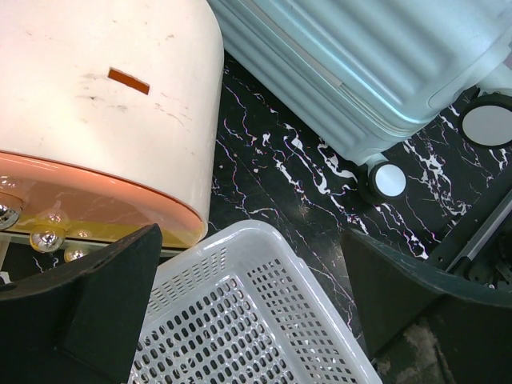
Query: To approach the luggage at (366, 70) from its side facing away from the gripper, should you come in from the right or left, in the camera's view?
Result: right
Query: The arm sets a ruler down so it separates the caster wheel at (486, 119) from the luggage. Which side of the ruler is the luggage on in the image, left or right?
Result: left
